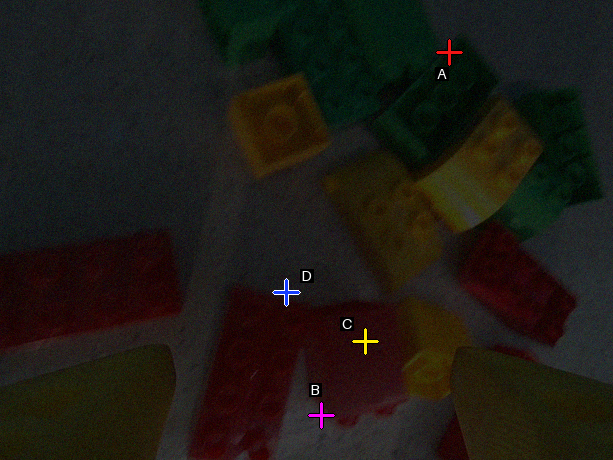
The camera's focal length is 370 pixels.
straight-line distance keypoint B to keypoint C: 2.0 inches
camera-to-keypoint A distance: 7.1 inches
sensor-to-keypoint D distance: 6.5 inches
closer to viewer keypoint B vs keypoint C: keypoint C
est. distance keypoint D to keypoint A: 5.5 inches
